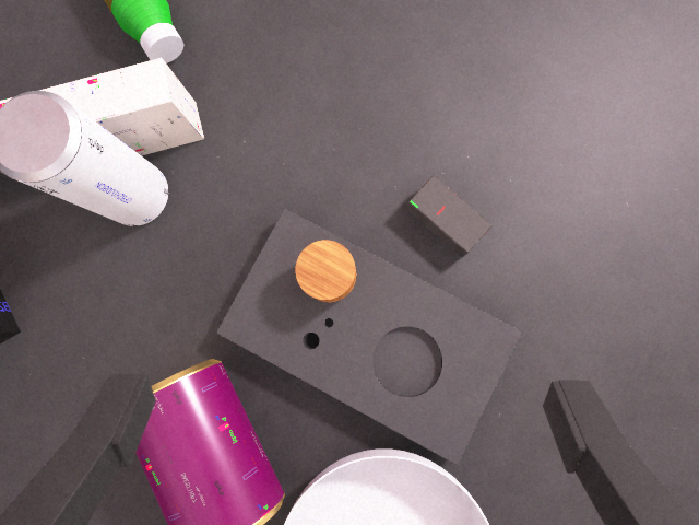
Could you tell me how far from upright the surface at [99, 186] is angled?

0°

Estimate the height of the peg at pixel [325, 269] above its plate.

0.04 m

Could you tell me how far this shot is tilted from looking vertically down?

7°

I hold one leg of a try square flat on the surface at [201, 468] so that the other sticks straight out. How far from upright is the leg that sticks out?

15°

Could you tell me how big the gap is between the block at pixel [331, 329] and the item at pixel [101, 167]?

0.09 m

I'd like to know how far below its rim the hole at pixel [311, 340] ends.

0.02 m

